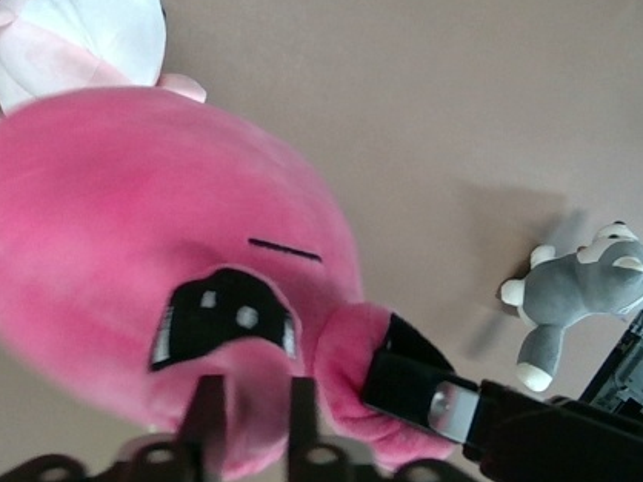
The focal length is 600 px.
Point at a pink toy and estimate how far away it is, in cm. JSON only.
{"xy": [143, 244], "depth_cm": 22.5}
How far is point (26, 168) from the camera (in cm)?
23.1
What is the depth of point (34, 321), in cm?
21.8
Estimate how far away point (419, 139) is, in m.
0.710
